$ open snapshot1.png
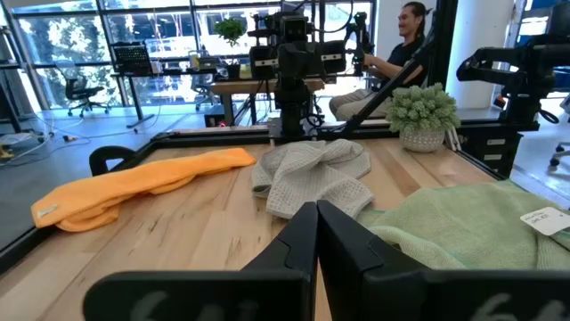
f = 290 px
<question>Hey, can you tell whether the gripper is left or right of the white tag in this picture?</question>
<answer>left</answer>
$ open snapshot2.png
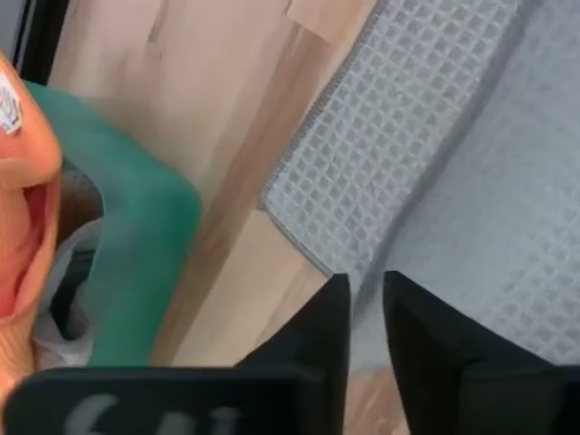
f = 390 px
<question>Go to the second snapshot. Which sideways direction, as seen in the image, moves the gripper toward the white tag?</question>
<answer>left</answer>
